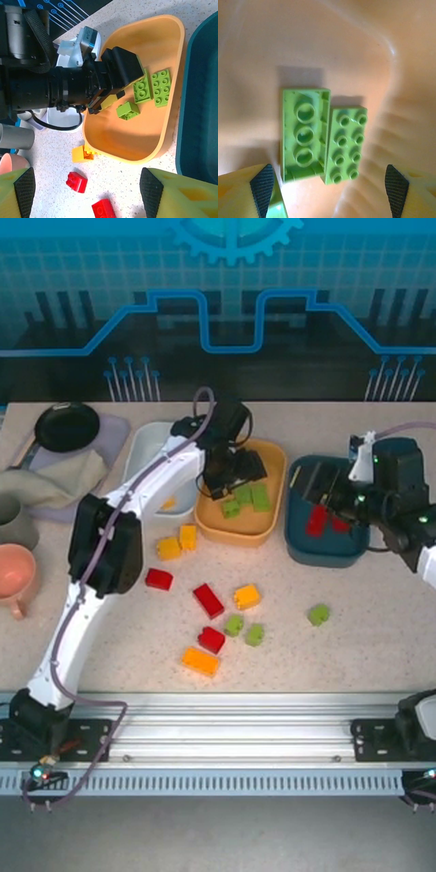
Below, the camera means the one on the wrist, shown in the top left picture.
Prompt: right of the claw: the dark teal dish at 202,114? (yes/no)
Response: yes

